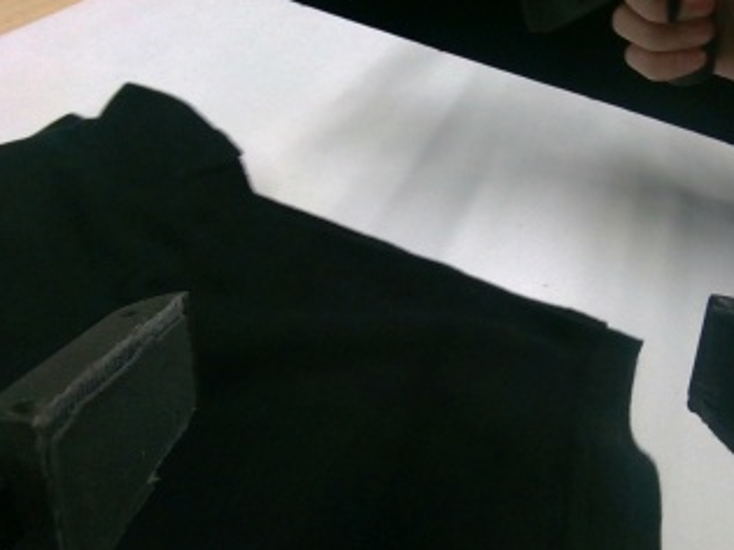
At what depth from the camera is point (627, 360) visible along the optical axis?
0.750ft

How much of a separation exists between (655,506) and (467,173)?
200mm

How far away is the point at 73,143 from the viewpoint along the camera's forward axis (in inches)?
10.02

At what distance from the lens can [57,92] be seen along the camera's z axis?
0.313 metres

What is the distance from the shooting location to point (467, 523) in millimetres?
175

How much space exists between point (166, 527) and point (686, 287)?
0.884 ft

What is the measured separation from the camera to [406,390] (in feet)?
0.677

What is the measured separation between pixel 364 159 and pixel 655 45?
0.163m

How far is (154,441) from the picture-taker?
0.246 ft

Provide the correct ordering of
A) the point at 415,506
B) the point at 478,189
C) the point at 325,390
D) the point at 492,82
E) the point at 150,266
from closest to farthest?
the point at 415,506, the point at 325,390, the point at 150,266, the point at 478,189, the point at 492,82

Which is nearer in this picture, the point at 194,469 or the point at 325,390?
the point at 194,469

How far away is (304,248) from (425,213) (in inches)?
2.86

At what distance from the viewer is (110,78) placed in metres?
0.329

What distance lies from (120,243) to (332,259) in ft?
0.316

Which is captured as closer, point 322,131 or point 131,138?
point 131,138

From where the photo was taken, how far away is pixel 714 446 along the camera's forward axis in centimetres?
20.6

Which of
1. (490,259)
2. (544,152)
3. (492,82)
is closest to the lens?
(490,259)

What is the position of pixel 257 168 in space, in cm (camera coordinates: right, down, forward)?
(-6.1, -6.0, 28.9)

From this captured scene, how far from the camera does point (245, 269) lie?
0.785 ft

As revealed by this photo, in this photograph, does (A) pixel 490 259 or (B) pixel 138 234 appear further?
(A) pixel 490 259

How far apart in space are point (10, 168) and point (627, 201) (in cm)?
33.3

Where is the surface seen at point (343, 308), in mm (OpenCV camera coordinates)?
(-10, 15, 230)

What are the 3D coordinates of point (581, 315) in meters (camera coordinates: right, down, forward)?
(0.105, 0.020, 0.241)
